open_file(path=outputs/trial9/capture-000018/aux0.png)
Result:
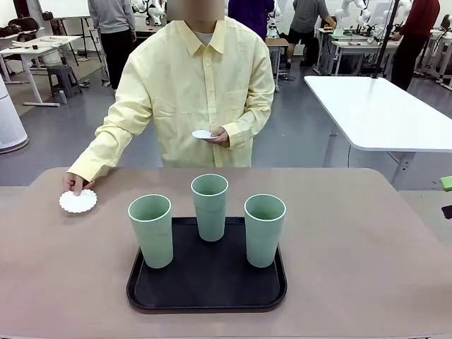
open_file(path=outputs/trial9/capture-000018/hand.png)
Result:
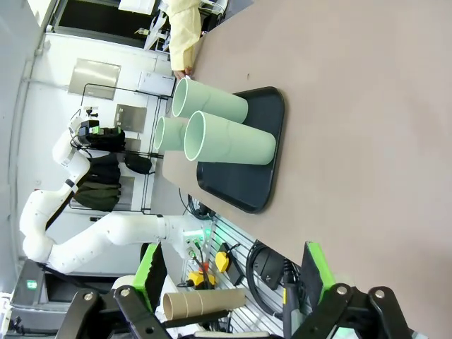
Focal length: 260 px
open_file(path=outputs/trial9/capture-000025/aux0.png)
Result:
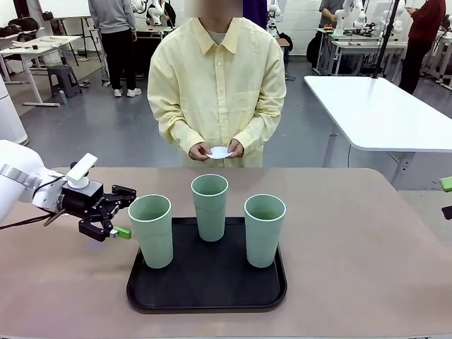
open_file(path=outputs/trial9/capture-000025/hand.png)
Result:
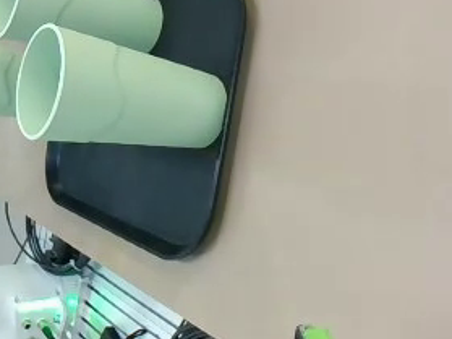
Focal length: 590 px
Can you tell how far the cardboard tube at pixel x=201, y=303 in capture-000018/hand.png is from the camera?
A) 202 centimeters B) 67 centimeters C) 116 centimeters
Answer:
B
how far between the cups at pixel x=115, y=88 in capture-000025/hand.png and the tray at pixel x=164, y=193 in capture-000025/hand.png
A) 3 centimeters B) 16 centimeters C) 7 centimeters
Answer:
B
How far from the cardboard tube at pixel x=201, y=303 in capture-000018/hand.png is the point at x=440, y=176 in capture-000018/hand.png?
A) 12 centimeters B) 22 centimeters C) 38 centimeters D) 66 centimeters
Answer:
D
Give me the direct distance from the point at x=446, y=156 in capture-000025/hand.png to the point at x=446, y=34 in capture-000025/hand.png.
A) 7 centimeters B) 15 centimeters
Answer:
A
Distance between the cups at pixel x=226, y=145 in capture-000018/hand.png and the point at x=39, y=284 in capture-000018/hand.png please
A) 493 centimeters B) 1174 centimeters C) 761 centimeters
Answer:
A
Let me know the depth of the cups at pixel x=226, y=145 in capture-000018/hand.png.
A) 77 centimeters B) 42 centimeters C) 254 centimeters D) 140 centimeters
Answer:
B
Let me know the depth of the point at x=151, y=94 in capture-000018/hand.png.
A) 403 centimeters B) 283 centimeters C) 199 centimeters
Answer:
A
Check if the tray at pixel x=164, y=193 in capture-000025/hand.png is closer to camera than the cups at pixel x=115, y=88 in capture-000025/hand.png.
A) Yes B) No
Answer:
B
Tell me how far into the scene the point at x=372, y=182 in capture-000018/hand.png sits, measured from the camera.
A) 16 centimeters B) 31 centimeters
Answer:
B
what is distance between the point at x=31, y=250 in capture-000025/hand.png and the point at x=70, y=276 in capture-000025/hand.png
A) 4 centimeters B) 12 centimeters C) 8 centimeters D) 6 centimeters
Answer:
B
